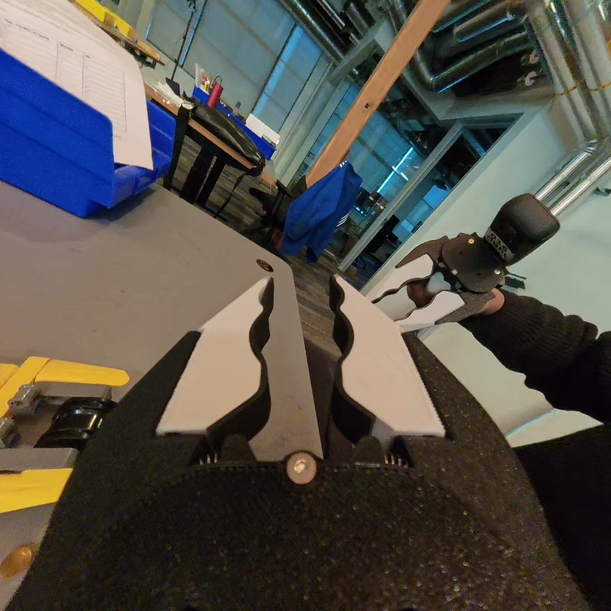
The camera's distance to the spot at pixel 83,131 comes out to 20.9 cm.
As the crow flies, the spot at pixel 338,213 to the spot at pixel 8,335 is 206.4 cm.
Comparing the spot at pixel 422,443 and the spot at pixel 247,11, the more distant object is the spot at pixel 247,11.
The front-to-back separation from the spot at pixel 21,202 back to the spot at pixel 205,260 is 11.9 cm.
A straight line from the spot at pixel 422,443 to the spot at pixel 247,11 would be 744.5 cm long.
